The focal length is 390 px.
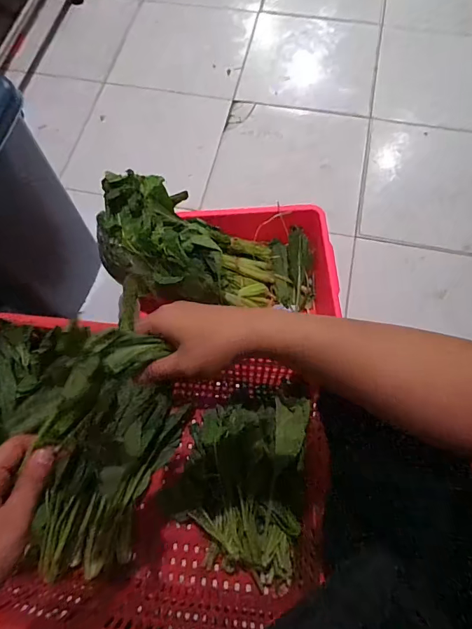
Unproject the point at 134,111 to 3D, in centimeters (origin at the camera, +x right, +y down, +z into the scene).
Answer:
(-29.5, -59.2, 114.1)

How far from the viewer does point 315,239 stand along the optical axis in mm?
871

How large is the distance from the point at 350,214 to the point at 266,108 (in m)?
0.42

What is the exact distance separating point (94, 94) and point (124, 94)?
0.09 m

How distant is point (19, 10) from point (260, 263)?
1.17 meters

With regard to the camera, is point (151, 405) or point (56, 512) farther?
point (151, 405)

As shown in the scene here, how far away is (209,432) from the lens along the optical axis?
735 millimetres

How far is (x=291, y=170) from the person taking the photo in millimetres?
1071

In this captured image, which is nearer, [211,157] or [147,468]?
[147,468]

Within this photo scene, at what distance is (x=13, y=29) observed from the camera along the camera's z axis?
1203 millimetres

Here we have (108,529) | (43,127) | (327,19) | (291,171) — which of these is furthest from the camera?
(327,19)

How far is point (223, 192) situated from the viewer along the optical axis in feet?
3.45

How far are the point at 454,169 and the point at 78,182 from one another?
0.99 m

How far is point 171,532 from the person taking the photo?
74.7 cm

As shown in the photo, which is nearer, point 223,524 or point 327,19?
point 223,524

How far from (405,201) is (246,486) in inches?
32.66

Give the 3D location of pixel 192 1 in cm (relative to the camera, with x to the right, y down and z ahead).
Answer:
(-15.2, -108.6, 135.4)

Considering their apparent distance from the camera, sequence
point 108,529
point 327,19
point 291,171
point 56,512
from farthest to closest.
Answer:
point 327,19 > point 291,171 > point 108,529 > point 56,512

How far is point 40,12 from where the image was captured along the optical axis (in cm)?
127.3

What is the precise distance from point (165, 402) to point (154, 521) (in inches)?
8.87

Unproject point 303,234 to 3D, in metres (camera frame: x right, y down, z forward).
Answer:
(0.150, -0.178, 0.869)

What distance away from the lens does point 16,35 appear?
1215 millimetres

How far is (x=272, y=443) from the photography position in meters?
0.68
